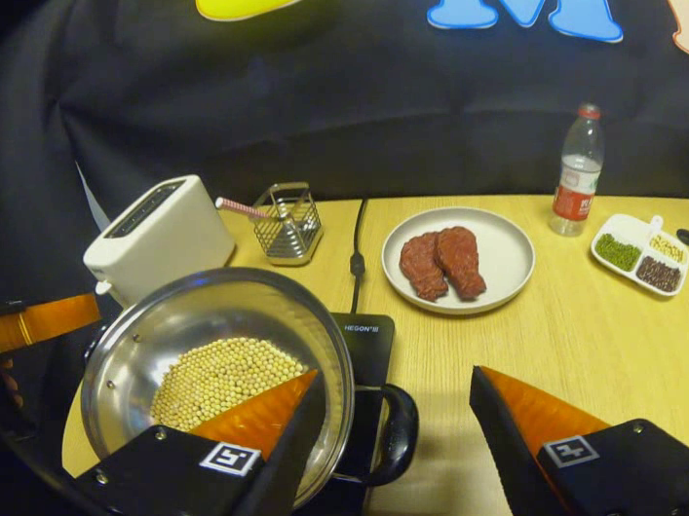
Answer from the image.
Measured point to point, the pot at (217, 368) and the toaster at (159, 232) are 0.209 m apart.
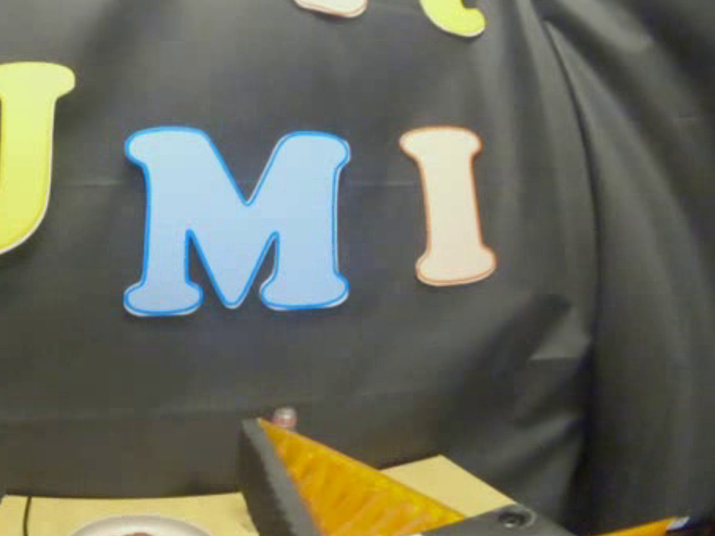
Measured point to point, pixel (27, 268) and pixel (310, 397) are 0.521 m apart.
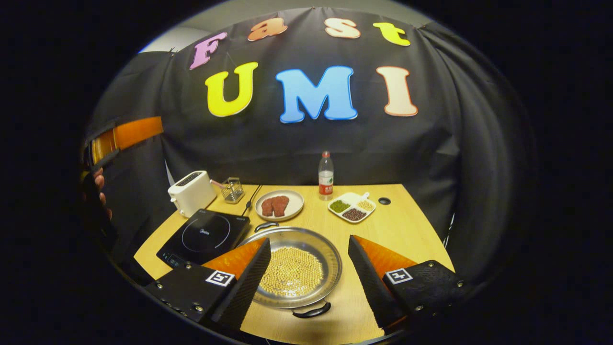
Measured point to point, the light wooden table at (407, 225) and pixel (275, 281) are 0.468 m apart.
